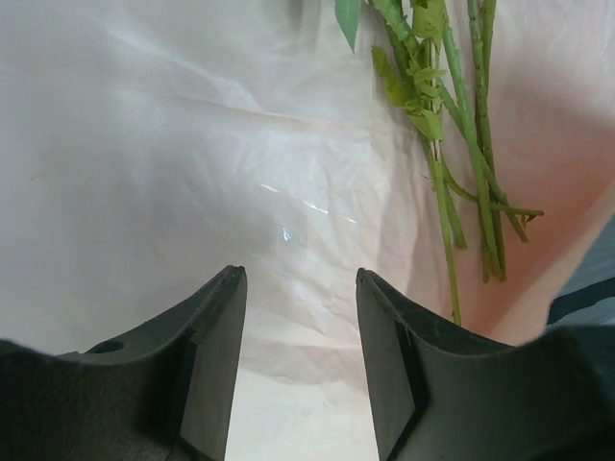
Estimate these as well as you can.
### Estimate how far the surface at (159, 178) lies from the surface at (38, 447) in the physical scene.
Roughly 11.3 cm.

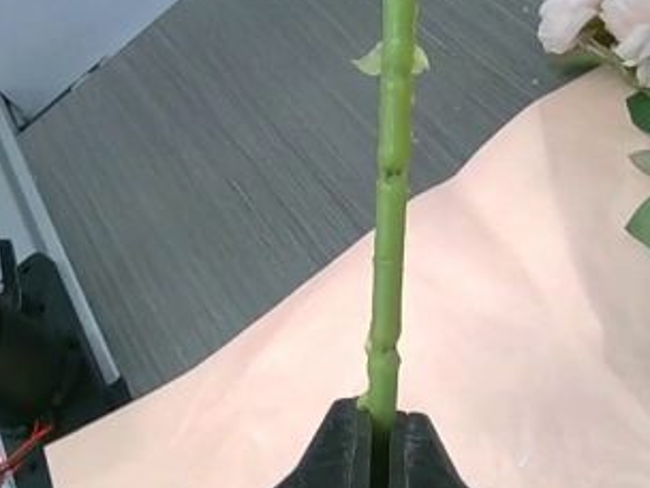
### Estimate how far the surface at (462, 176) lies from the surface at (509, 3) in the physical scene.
Roughly 12.2 cm.

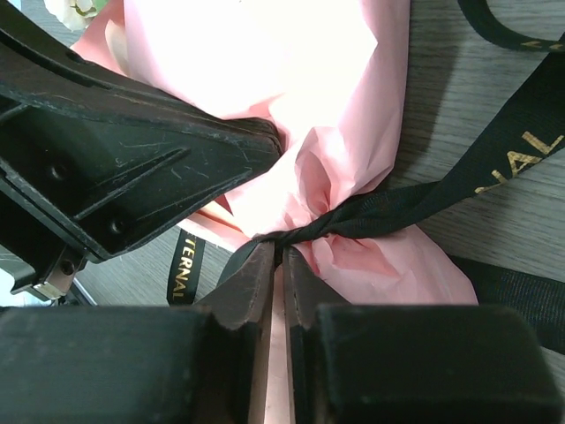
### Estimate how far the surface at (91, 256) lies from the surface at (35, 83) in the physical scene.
Roughly 6.5 cm.

